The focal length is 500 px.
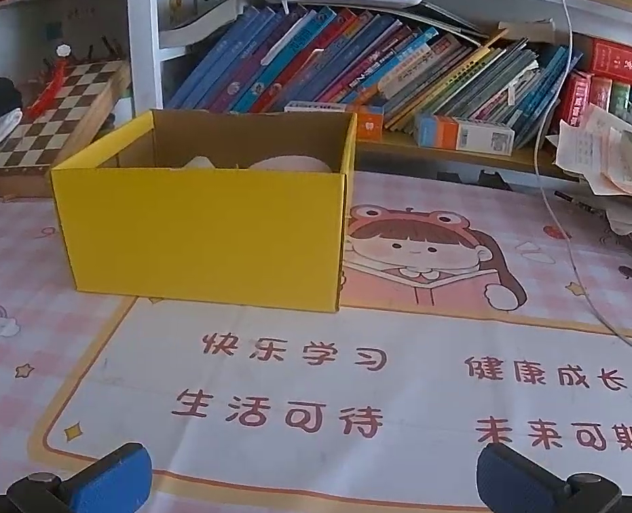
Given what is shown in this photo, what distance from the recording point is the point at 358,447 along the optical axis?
0.946 ft

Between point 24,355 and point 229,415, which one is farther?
point 24,355

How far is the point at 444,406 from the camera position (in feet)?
1.05

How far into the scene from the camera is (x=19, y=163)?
0.62 m

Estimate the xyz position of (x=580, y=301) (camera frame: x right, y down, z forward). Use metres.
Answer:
(0.257, 0.037, 0.445)

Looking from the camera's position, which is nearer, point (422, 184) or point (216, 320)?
point (216, 320)

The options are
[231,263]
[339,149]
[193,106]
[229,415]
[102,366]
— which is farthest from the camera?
[193,106]

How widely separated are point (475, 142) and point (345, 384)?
0.50 m

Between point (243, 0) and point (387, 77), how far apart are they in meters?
0.26

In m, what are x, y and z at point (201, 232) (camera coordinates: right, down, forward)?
(-0.088, -0.020, 0.383)

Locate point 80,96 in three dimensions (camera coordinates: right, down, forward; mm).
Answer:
(-359, -259, 700)

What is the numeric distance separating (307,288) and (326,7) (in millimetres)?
509

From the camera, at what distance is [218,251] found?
1.280 feet

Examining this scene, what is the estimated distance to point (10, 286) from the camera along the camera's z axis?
1.427 ft

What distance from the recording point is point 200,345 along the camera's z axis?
368 mm

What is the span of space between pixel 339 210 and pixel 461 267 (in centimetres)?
18.1

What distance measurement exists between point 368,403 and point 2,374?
274mm

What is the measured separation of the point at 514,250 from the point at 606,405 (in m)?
0.24

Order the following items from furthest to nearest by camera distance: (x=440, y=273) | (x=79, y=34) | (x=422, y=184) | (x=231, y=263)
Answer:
1. (x=79, y=34)
2. (x=422, y=184)
3. (x=440, y=273)
4. (x=231, y=263)

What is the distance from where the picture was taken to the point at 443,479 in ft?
0.88

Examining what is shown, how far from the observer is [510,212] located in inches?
24.40

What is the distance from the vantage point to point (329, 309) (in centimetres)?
40.7

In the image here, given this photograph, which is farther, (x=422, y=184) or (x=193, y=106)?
(x=193, y=106)
